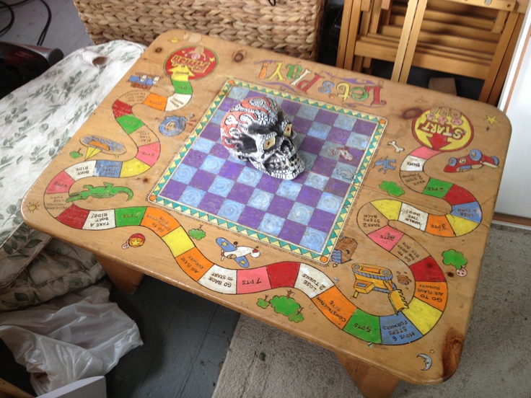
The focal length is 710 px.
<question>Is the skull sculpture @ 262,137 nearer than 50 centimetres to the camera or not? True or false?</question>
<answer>false</answer>
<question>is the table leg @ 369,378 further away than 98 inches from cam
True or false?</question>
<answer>false</answer>
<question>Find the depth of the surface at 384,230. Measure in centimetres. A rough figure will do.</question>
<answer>120 centimetres</answer>
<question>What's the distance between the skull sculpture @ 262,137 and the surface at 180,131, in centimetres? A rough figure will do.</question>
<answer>20 centimetres</answer>
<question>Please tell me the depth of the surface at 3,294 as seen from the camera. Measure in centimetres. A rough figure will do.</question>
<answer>138 centimetres</answer>
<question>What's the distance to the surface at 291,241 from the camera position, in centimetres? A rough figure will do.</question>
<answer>120 centimetres</answer>
